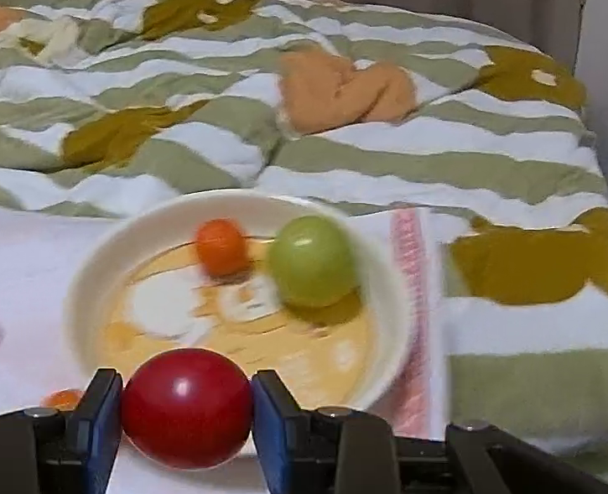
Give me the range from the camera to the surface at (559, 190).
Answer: about 0.788 metres
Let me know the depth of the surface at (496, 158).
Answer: about 0.835 metres
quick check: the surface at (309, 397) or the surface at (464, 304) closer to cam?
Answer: the surface at (309, 397)
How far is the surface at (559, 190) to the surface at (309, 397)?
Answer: about 0.586 metres
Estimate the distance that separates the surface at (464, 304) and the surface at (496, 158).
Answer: about 0.341 metres
